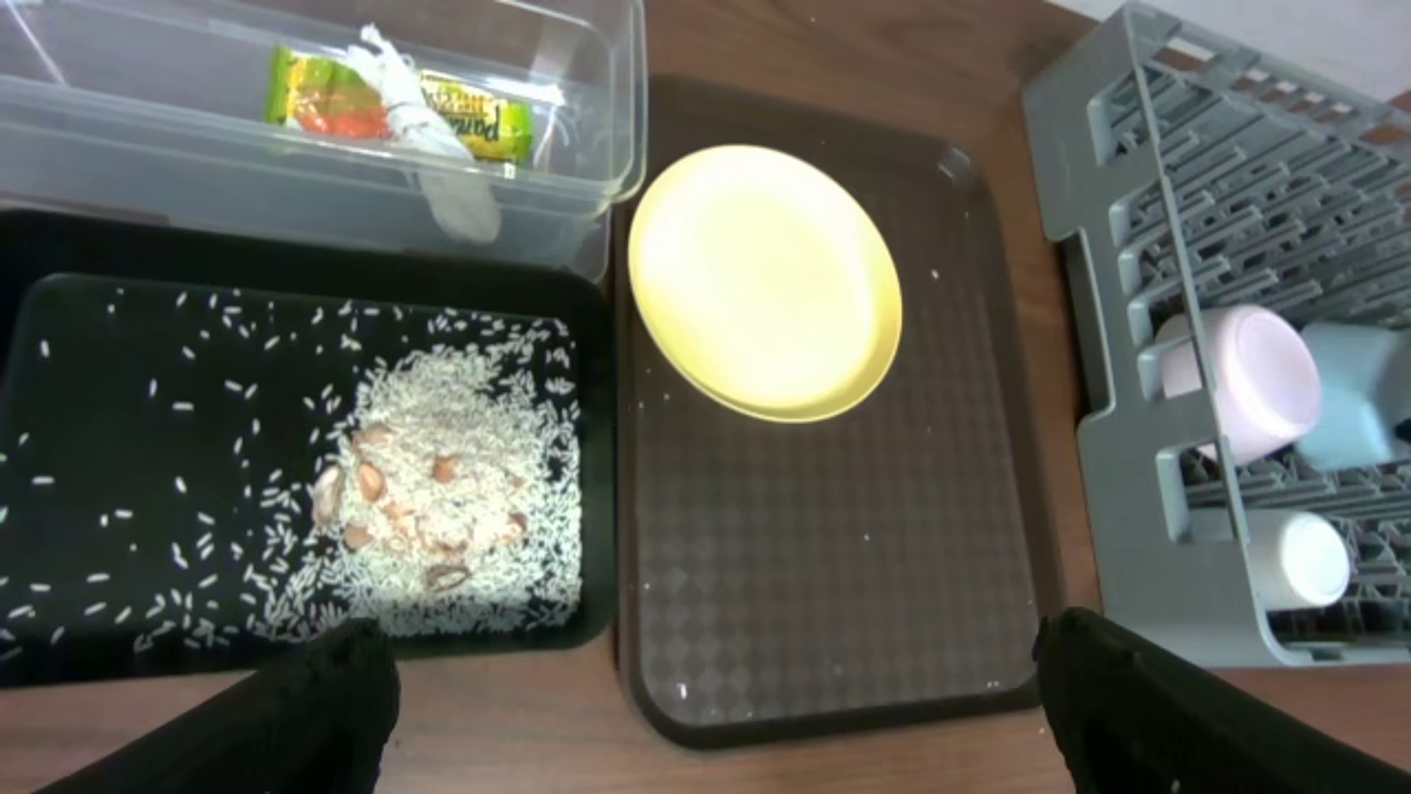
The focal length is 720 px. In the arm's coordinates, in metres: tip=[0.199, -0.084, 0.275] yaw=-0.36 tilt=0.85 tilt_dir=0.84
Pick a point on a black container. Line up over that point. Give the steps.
Black container: pixel (56, 245)
Going straight down, the gripper lands at: (480, 636)
Gap right in the picture ≈ -0.196 m
Gap up in the picture ≈ 0.157 m
Picture right, in the arm's axes = (cos(yaw), sin(yaw)) = (cos(-0.36), sin(-0.36)) = (0.936, -0.352)
Picture up, in the arm's axes = (-sin(yaw), cos(yaw)) = (0.352, 0.936)
Move = gap right × picture right + gap up × picture up = -0.196 × (0.936, -0.352) + 0.157 × (0.352, 0.936) = (-0.128, 0.216) m
Goal = tip + move = (0.199, -0.084) + (-0.128, 0.216) = (0.071, 0.132) m
Length of the move = √((-0.128)² + 0.216²) = 0.251 m
Lined up before the move (within 0.02 m)? 0.251 ≥ 0.02, so no
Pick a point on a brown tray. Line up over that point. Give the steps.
Brown tray: pixel (841, 561)
Going straight down, the gripper lands at: (480, 636)
Gap right in the picture ≈ 0.201 m
Gap up in the picture ≈ 0.045 m
Picture right, in the arm's axes = (cos(yaw), sin(yaw)) = (cos(-0.36), sin(-0.36)) = (0.936, -0.352)
Picture up, in the arm's axes = (-sin(yaw), cos(yaw)) = (0.352, 0.936)
Move = gap right × picture right + gap up × picture up = 0.201 × (0.936, -0.352) + 0.045 × (0.352, 0.936) = (0.204, -0.029) m
Goal = tip + move = (0.199, -0.084) + (0.204, -0.029) = (0.403, -0.113) m
Length of the move = √(0.204² + (-0.029)²) = 0.206 m
Lined up before the move (within 0.02 m)? 0.206 ≥ 0.02, so no
